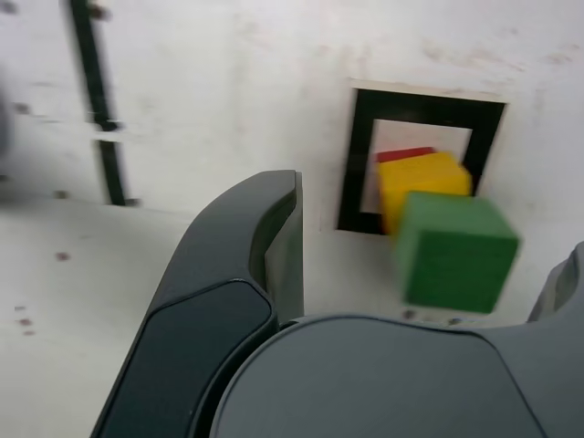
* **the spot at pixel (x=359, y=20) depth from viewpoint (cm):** 20
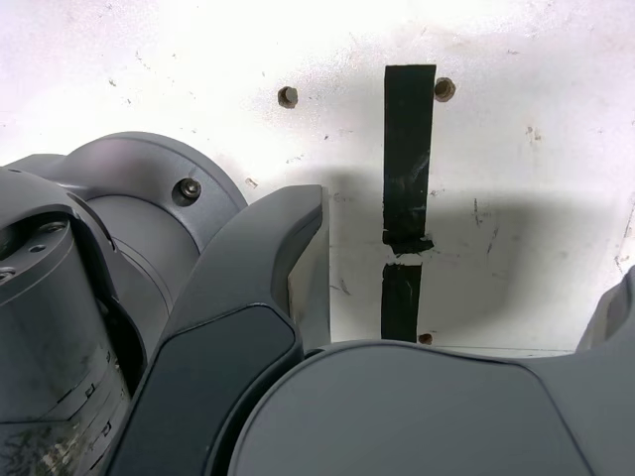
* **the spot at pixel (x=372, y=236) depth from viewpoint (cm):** 19
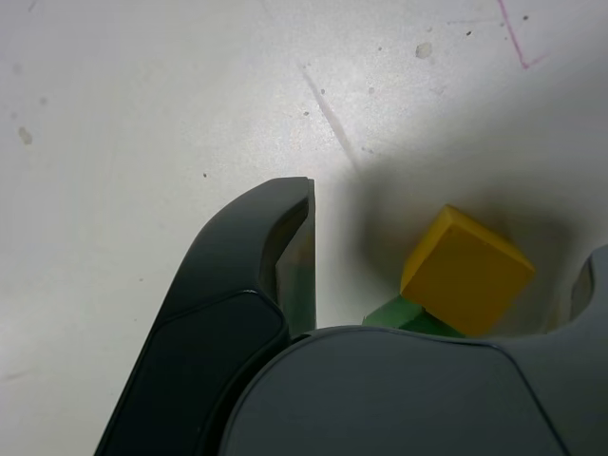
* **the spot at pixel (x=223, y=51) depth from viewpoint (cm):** 20
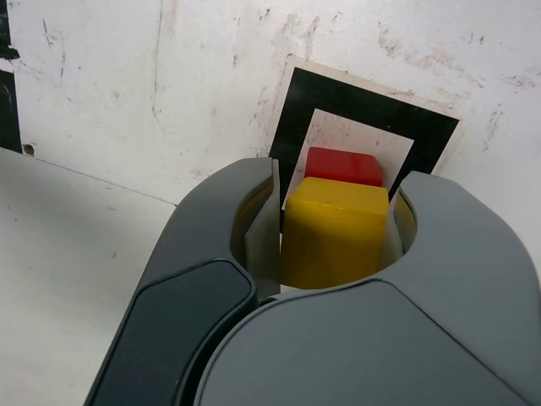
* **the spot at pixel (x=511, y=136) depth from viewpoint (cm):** 18
